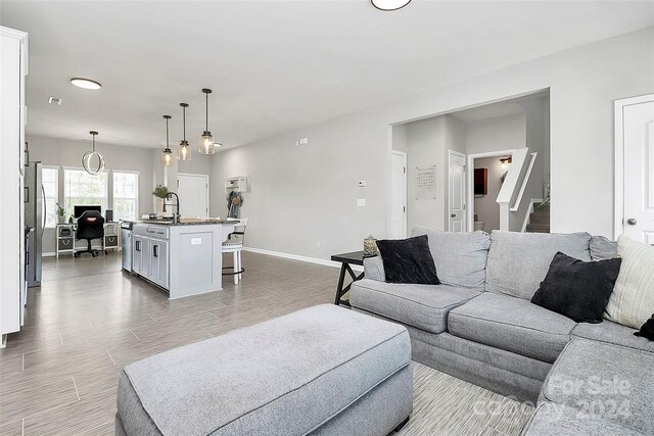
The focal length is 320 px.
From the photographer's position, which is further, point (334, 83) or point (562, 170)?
point (334, 83)

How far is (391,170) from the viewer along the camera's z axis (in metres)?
5.47

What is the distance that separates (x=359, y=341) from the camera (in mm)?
1387

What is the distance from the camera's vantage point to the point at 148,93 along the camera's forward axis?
4684 millimetres

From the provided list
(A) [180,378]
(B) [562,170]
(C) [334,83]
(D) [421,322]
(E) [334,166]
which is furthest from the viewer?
(E) [334,166]

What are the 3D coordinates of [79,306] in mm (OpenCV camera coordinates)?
(-2702, 969, 3502)

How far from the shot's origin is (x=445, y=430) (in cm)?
158

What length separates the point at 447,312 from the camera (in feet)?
6.92

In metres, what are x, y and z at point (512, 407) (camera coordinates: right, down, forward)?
(1.01, 1.03, 1.74)

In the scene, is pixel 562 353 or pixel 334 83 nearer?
pixel 562 353

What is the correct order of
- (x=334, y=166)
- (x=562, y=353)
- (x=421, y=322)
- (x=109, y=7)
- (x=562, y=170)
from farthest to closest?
(x=334, y=166), (x=562, y=170), (x=109, y=7), (x=421, y=322), (x=562, y=353)

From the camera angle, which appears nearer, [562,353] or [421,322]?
[562,353]

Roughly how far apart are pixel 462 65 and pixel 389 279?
2.79 m

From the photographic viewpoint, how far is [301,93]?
15.6 feet

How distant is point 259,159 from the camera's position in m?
7.91

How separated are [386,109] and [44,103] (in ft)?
17.9

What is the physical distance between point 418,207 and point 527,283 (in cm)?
387

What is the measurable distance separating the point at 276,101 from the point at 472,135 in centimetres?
407

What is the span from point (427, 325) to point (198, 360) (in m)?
1.47

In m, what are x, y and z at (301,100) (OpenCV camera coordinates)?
(-0.40, -1.86, 5.08)

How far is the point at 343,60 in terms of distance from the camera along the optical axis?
370 cm

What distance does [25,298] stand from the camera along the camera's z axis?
3279 mm

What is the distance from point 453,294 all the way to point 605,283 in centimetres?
86
